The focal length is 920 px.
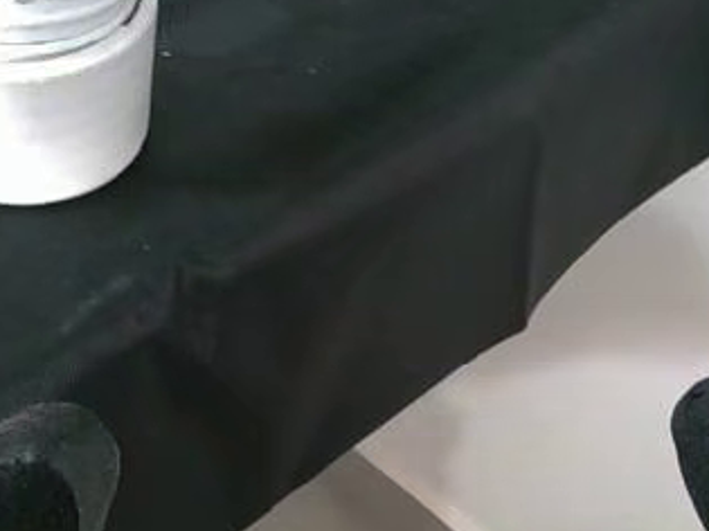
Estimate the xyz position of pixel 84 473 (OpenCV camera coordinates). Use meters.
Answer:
(-0.027, 0.021, 0.089)

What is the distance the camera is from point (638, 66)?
335mm

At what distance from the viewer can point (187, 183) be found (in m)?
0.231

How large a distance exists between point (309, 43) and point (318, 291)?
77 mm

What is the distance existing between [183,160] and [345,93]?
0.053m

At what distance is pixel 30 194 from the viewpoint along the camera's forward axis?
213mm

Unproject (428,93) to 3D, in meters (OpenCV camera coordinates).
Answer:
(0.021, -0.050, 0.269)

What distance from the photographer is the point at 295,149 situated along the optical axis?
24.5 centimetres

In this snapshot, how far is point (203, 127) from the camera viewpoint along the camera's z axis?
24.3 centimetres

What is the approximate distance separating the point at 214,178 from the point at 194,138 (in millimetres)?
14

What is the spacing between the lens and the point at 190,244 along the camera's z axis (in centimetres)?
22.1

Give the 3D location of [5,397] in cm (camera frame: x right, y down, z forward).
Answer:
(-7.2, 2.7, 18.7)

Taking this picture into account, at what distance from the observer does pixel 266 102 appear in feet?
0.827

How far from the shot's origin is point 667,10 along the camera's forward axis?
0.342 meters

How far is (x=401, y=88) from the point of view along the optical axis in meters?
0.267
